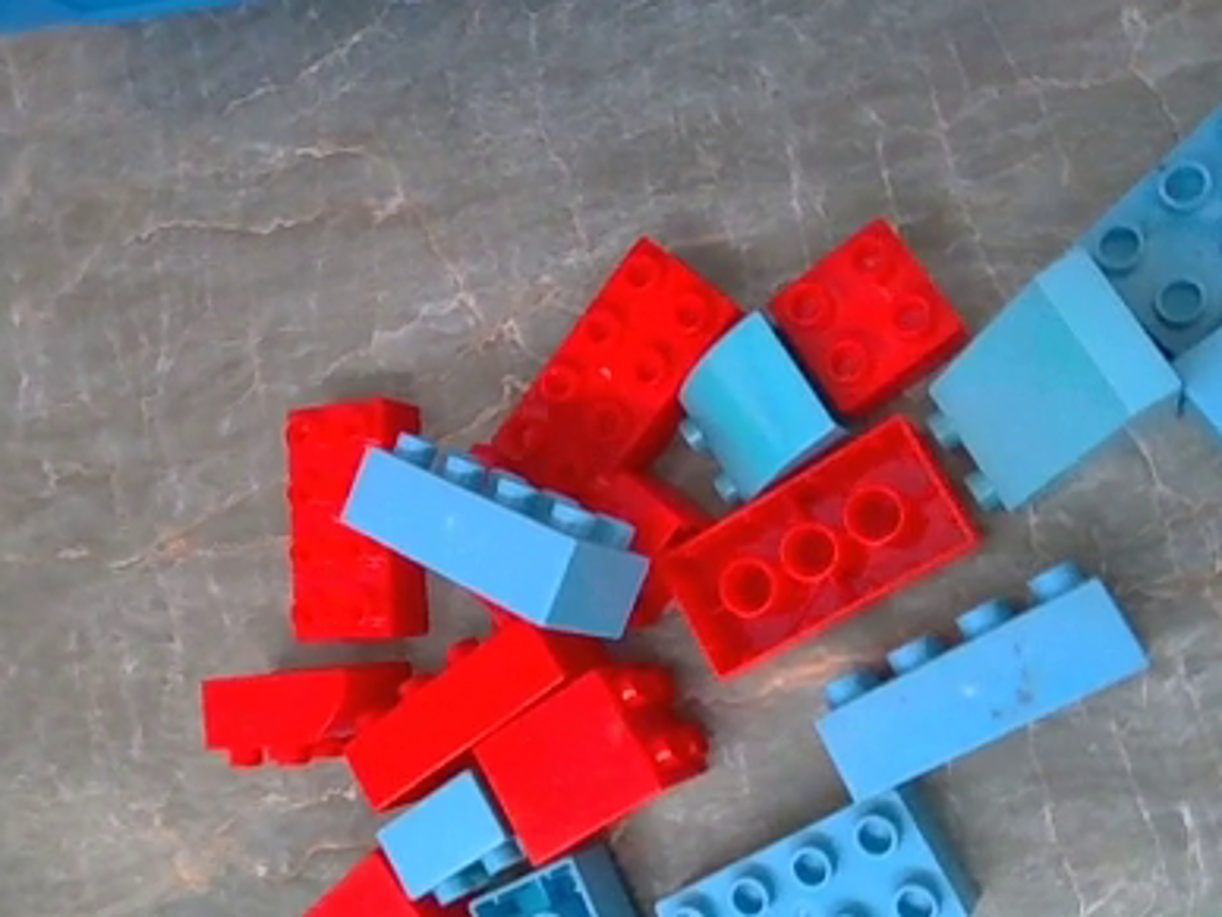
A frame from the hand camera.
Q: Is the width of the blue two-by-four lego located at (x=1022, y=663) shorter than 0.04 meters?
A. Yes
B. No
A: A
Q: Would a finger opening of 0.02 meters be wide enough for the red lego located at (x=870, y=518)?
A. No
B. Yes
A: A
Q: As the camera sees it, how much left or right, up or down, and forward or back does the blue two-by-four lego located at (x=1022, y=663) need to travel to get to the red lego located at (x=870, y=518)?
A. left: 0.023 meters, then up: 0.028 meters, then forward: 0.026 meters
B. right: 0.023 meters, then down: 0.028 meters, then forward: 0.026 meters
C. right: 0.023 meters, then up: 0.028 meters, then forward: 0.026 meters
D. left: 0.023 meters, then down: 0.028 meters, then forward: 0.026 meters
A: A
